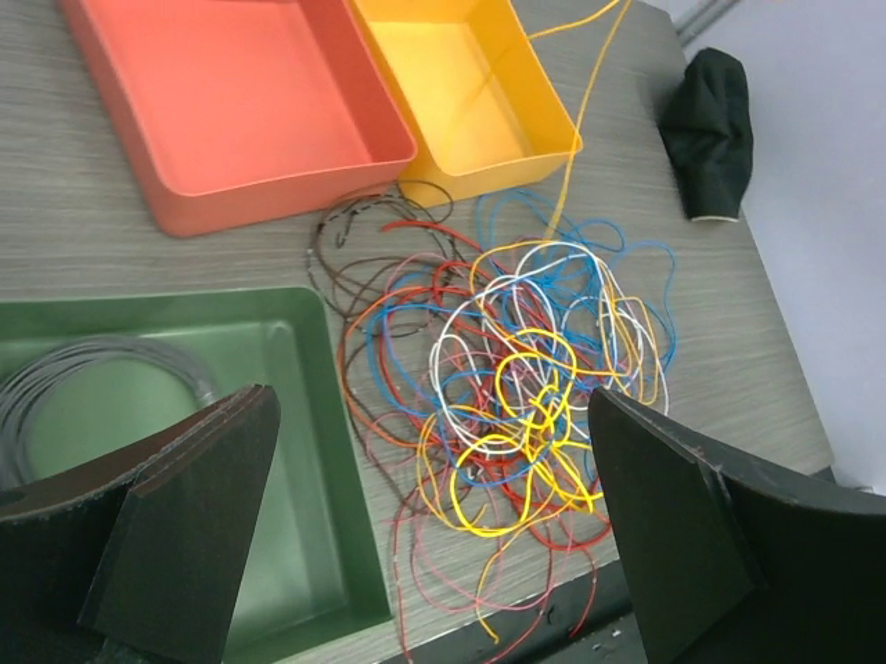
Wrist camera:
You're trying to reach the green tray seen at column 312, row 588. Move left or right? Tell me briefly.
The answer is left.
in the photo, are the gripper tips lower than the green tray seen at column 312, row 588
No.
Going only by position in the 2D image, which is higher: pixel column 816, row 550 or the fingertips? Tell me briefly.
In the 2D image, the fingertips appear higher than pixel column 816, row 550.
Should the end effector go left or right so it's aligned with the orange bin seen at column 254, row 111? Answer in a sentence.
For the orange bin seen at column 254, row 111, it's left.
